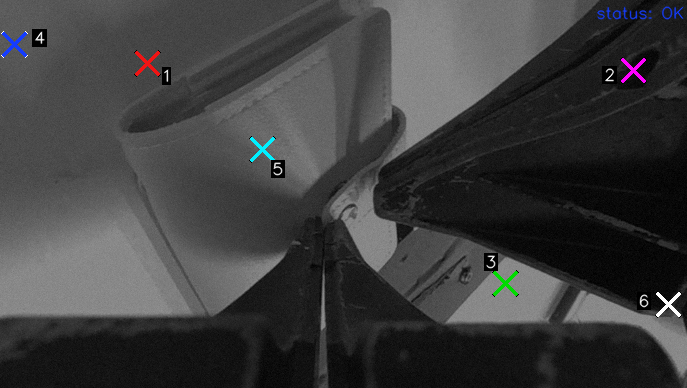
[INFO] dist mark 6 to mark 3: 278mm
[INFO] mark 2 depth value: 99mm
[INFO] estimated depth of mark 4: 88mm
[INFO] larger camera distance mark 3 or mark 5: mark 3
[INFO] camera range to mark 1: 108mm
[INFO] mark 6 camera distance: 125mm
